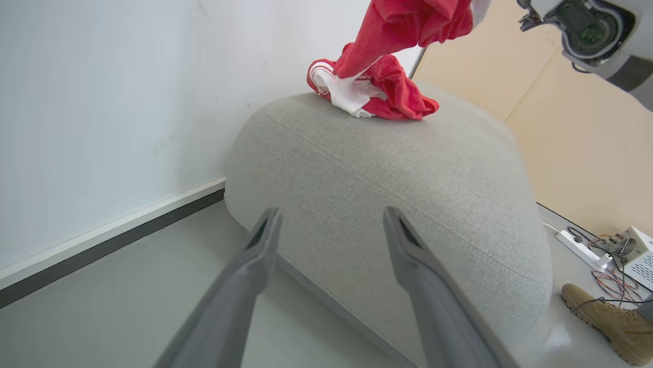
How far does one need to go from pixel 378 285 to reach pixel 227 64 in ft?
1.551

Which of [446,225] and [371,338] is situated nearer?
[446,225]

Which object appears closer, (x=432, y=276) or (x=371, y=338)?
(x=432, y=276)

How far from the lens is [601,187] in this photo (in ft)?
4.154

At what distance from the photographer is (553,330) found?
28.28 inches

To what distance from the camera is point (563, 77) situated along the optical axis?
1.176 metres

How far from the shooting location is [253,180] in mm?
428

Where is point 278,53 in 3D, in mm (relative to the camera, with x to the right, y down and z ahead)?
(-106, -318, 554)

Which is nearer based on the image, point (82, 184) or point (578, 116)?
point (82, 184)

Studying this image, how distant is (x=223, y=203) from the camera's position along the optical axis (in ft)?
2.179

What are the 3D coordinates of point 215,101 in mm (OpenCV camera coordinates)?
(-220, -186, 489)

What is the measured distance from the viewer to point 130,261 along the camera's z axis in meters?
0.471

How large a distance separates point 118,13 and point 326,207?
1.197 ft

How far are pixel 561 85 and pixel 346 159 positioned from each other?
1506 mm

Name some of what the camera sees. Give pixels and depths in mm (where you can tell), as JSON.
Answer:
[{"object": "tan boot", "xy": [607, 317]}, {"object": "power strip", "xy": [581, 250], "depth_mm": 1123}, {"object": "seat", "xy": [408, 179], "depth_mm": 355}]

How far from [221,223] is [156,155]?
224 millimetres

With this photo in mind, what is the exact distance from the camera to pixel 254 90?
561 mm

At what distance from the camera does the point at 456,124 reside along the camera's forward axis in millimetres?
560
